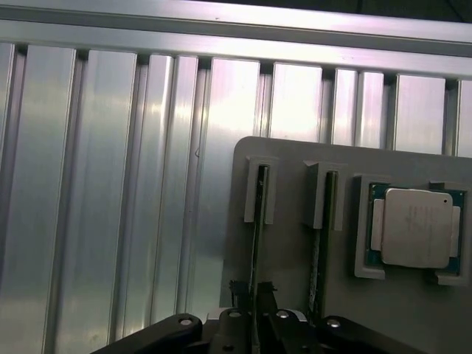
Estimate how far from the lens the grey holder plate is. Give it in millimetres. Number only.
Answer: 170
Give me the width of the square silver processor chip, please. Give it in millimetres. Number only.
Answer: 39
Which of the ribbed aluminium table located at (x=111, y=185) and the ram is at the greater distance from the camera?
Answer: ribbed aluminium table
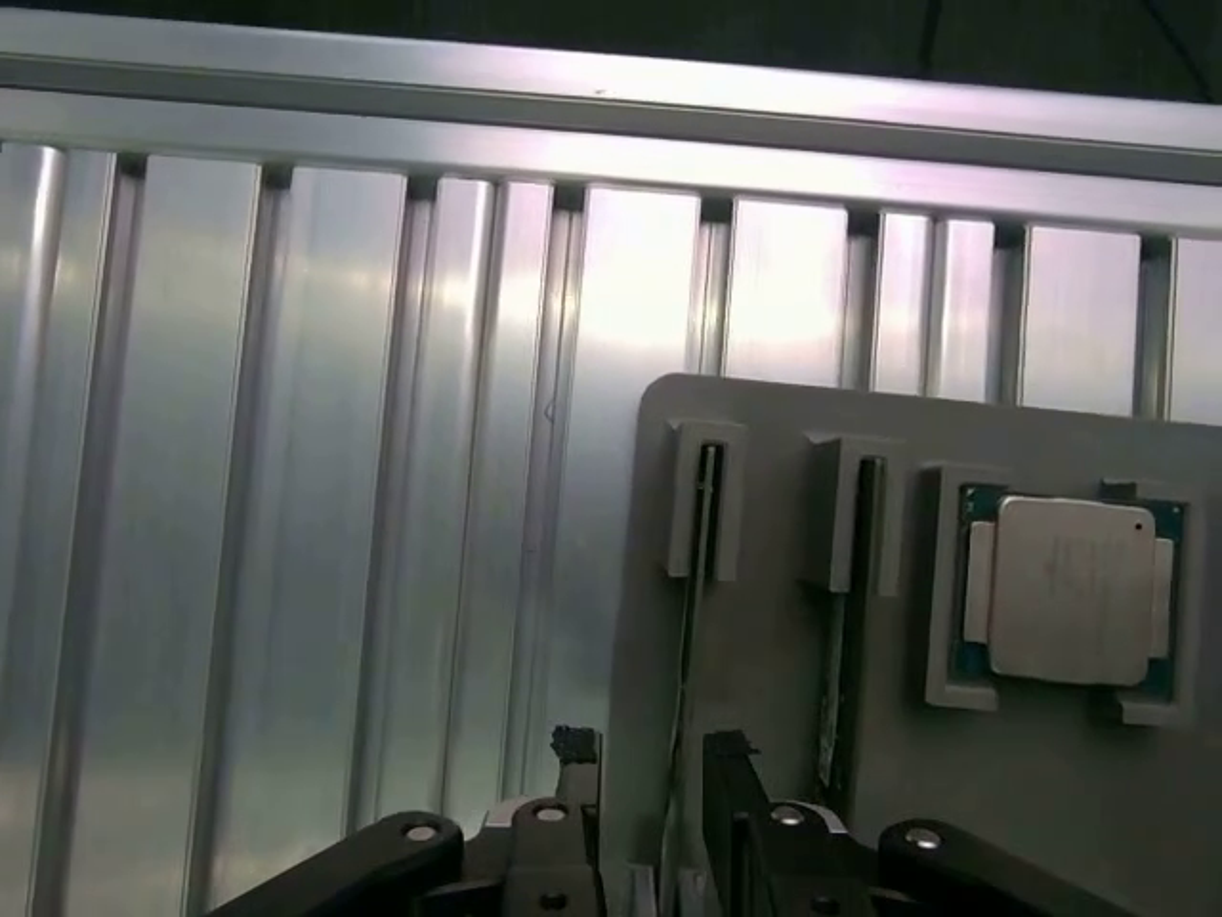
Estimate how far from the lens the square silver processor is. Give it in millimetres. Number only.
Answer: 175
